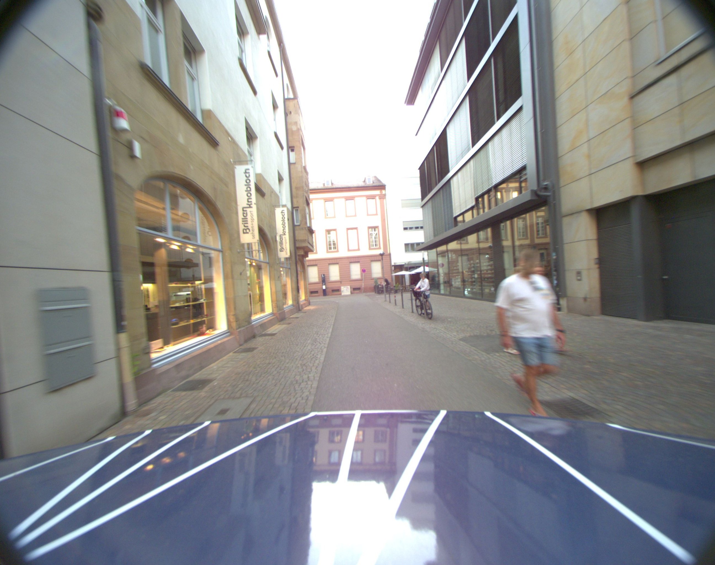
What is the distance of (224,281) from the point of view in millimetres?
6367

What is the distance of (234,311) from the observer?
6509 millimetres

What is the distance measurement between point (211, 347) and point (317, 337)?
116 inches

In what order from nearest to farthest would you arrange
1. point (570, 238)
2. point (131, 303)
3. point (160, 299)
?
point (131, 303) < point (160, 299) < point (570, 238)

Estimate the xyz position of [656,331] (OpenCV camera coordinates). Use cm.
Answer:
(688, 106, 580)

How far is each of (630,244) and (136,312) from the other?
10.6 m

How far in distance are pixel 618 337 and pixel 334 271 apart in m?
28.3

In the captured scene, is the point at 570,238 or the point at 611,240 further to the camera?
the point at 570,238

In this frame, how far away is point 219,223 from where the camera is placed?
20.2 ft

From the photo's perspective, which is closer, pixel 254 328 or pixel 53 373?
pixel 53 373

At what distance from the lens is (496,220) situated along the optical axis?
1075cm

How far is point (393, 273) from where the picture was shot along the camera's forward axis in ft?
107

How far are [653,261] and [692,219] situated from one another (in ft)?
3.46

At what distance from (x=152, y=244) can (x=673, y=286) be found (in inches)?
432

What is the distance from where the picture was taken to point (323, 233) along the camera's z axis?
1262 inches

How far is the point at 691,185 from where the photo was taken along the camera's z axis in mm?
5178

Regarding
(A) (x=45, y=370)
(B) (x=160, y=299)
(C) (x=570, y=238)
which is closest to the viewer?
(A) (x=45, y=370)

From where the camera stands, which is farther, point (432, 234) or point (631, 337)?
point (432, 234)

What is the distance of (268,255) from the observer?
10.2m

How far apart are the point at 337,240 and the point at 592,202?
27028mm

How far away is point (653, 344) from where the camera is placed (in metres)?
5.13

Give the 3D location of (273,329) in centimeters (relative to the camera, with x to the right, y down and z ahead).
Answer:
(-325, 168, 958)

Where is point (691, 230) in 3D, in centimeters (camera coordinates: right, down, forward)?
(742, -122, 560)
